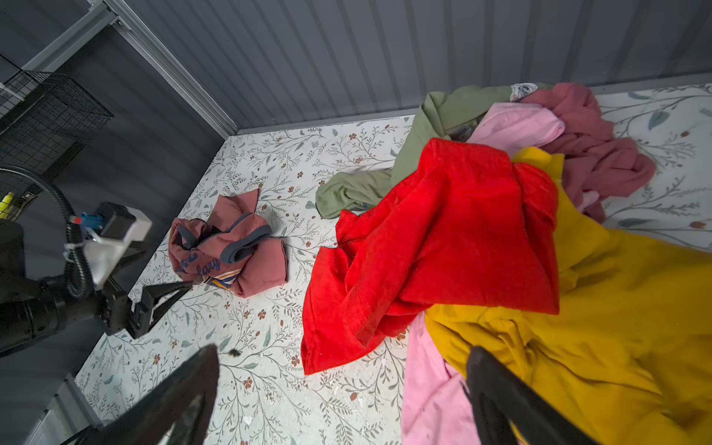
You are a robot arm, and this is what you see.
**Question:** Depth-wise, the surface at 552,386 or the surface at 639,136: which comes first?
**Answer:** Pretty sure it's the surface at 552,386.

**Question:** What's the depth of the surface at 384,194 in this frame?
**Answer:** I'd estimate 409mm.

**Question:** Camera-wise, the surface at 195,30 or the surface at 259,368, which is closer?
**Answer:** I'd say the surface at 259,368.

